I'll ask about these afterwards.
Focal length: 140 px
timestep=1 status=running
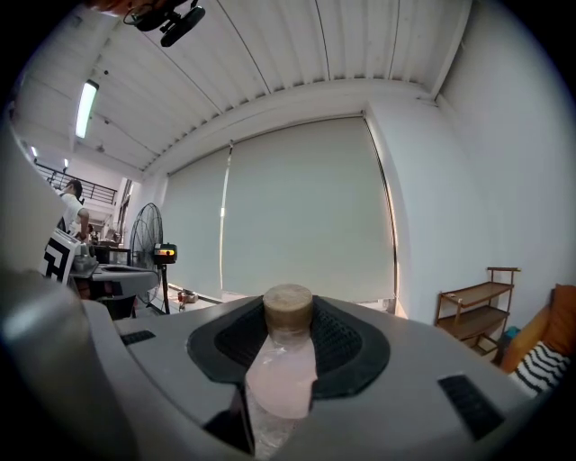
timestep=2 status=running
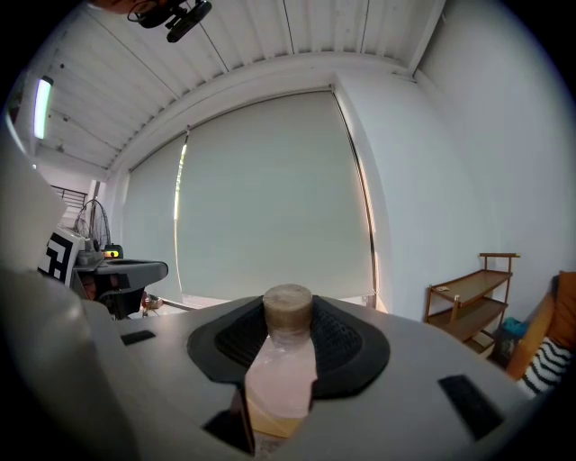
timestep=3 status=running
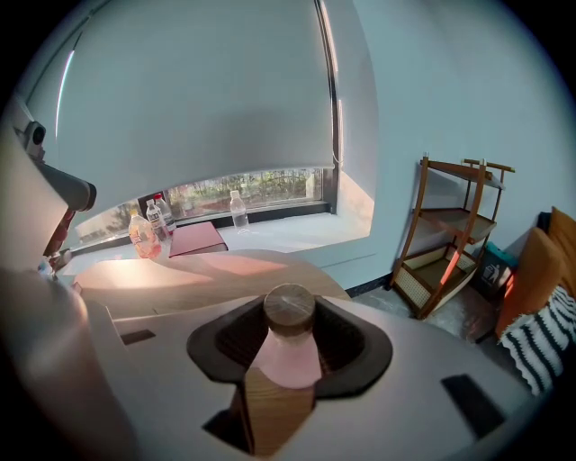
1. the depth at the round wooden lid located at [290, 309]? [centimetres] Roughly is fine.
About 9 cm from the camera.
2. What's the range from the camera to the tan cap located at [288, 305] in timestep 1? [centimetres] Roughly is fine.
About 9 cm.
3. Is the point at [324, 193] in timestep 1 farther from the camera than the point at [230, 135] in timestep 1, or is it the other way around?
My answer is the point at [230, 135] in timestep 1.
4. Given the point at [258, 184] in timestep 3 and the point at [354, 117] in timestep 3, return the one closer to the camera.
That would be the point at [354, 117] in timestep 3.
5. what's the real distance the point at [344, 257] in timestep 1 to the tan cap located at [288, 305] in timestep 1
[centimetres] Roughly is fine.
Looks like 115 cm.
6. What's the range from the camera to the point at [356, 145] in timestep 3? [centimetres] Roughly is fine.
About 43 cm from the camera.
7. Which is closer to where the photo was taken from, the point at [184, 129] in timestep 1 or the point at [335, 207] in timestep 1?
The point at [335, 207] in timestep 1 is in front.
